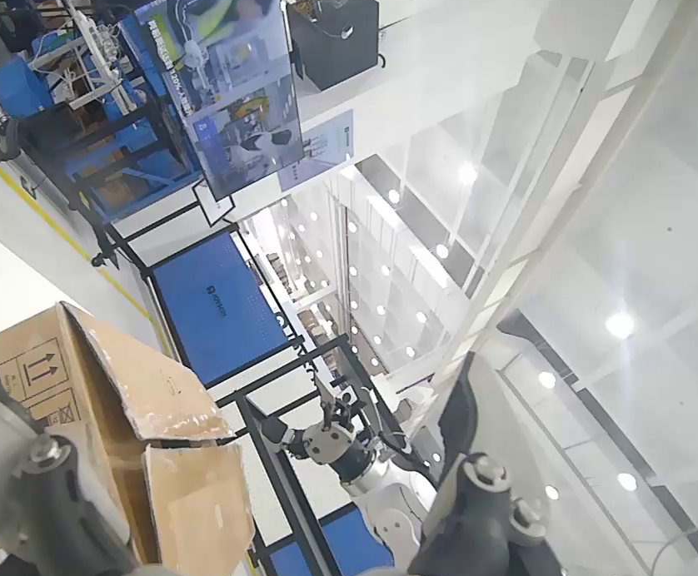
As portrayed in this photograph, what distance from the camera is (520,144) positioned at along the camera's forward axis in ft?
24.663

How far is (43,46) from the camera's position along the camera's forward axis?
10.203ft

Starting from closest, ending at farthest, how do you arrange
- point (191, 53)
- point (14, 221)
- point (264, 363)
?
point (14, 221), point (191, 53), point (264, 363)

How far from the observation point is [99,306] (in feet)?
7.899

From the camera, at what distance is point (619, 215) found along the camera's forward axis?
7.616 metres

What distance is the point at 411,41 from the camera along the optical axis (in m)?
4.186

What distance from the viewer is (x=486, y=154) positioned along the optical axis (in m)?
7.762

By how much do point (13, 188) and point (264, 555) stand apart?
2.991 meters

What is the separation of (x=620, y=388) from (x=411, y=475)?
32.876 ft

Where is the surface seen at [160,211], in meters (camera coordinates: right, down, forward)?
(-1.729, -0.730, 3.549)

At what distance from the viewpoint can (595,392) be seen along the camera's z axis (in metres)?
9.178

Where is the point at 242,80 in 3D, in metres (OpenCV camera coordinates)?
(-0.680, -1.336, 2.632)

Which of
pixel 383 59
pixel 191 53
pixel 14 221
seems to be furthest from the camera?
pixel 383 59

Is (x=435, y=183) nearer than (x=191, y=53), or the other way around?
(x=191, y=53)

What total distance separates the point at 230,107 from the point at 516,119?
236.45 inches

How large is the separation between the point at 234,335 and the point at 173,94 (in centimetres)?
201.3

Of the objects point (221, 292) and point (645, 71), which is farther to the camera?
point (645, 71)

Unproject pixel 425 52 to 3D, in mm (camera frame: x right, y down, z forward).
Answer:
(689, -2175, 4116)

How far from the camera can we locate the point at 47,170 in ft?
7.700

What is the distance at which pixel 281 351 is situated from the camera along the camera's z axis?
11.558 ft

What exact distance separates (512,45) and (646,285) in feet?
17.476

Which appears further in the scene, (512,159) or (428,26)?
(512,159)

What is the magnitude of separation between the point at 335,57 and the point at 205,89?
5.433 feet
